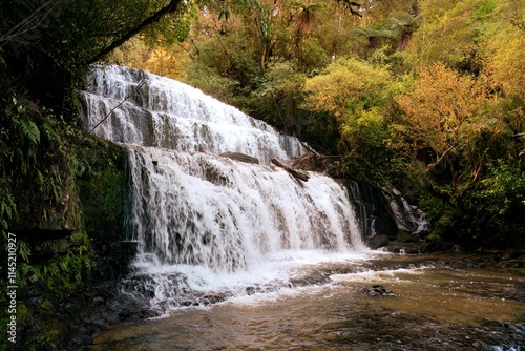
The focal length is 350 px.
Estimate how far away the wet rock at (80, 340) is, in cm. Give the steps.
Opposite edges: (71, 341), (92, 338)
True span ≈ 27.4 cm
Span in pixels = √((92 − 71)² + (341 − 338)²) = 21 px
Depth = focal length × true span / span in pixels = 350 × 27.4 / 21 = 456.7 cm
